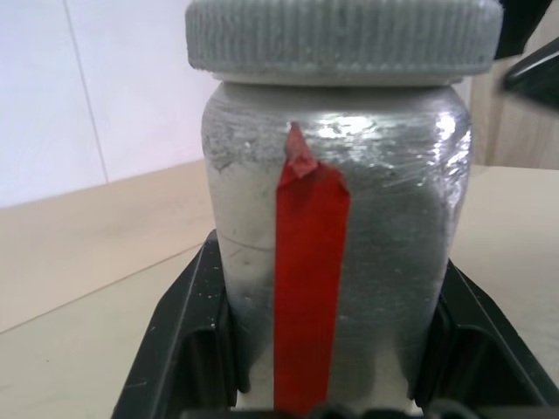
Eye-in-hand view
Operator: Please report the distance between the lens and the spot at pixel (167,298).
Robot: The depth is 6.5 cm.
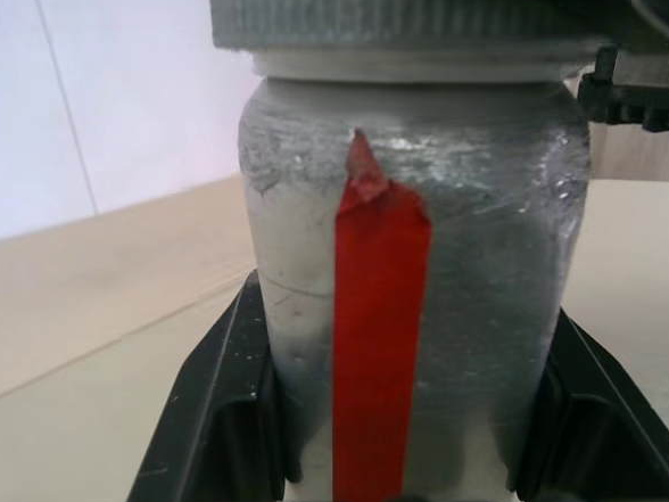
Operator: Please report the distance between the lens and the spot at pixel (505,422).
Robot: The depth is 6.1 cm.
